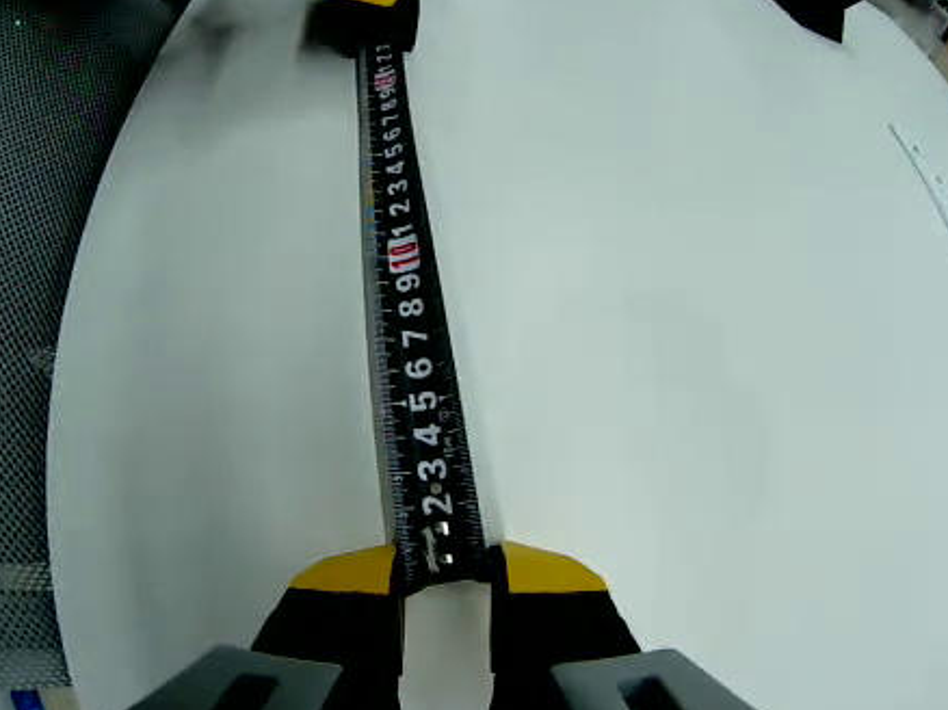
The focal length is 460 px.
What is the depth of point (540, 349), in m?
0.153
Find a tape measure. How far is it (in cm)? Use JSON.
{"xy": [423, 434], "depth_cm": 12.0}
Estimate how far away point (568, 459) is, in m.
0.139
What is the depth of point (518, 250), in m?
0.167
